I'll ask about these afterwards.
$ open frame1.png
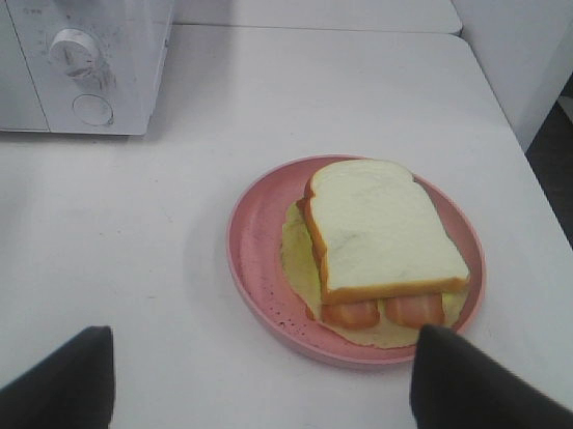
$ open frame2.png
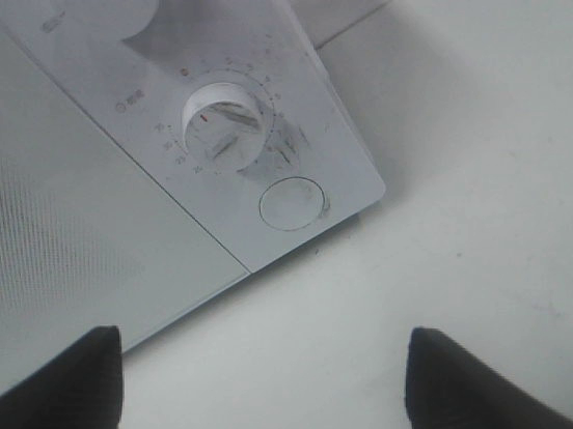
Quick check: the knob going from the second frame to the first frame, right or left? left
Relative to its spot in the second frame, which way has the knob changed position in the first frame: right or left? left
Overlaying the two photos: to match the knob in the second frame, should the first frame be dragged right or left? right
